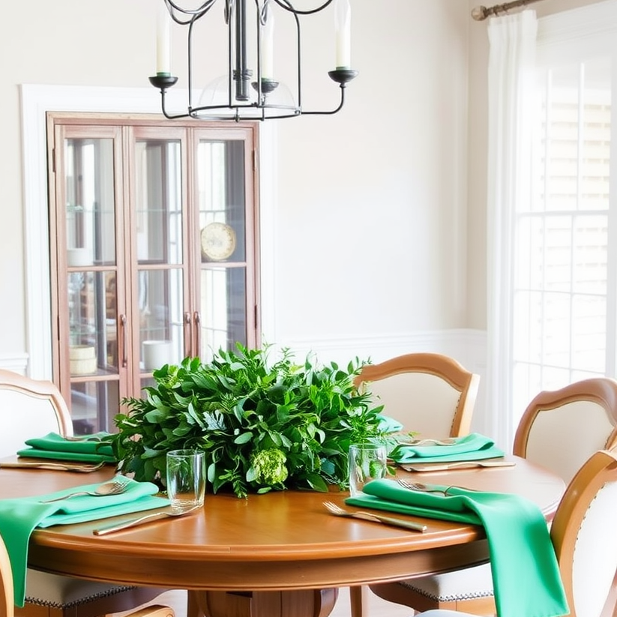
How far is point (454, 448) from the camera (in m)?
3.010
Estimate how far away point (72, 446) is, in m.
3.068
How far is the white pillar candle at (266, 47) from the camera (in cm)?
293.8
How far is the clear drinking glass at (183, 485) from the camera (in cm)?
243.8
